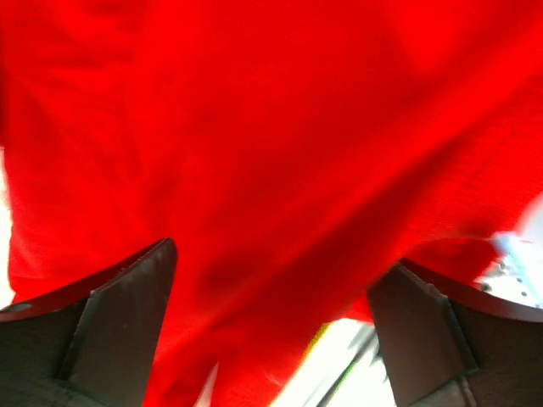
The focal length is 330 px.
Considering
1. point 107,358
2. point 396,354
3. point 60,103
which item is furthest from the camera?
point 60,103

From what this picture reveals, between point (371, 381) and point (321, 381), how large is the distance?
0.266 feet

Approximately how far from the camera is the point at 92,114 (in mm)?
181

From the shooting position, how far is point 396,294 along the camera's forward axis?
10.4 cm

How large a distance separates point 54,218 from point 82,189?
0.078 ft

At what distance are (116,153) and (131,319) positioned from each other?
0.386 ft

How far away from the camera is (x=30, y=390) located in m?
0.062

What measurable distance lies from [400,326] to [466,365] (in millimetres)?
34

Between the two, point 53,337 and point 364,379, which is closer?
point 53,337

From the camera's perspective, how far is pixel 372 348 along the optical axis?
52.4 cm

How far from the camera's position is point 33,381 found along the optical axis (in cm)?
6.2

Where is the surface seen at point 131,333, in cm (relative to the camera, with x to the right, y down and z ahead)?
(-4.2, 3.8, 9.9)

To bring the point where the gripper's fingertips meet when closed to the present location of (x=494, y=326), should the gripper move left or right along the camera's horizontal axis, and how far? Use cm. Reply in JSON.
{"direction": "right", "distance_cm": 4.3}

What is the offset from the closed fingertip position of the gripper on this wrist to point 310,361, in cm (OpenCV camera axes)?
(5.6, 20.8, 33.3)

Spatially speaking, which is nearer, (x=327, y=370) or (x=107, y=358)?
(x=107, y=358)

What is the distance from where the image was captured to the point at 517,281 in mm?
439

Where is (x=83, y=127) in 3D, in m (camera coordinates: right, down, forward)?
(-0.106, -0.044, 0.183)

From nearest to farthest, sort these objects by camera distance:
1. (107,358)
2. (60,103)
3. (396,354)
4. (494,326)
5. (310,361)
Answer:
(494,326) < (107,358) < (396,354) < (60,103) < (310,361)

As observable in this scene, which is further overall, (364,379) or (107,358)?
(364,379)

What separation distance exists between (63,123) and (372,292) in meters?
0.183

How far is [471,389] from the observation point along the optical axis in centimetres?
6.9

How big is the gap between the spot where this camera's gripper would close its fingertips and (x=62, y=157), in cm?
13.2

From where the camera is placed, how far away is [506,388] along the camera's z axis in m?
0.061

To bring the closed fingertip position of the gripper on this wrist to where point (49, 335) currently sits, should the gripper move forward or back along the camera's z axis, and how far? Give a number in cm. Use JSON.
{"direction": "back", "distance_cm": 8.6}

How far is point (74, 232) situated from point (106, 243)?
0.064 ft

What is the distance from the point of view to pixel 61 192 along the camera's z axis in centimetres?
19.0

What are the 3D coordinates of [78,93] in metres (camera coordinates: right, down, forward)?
(-0.106, -0.062, 0.178)
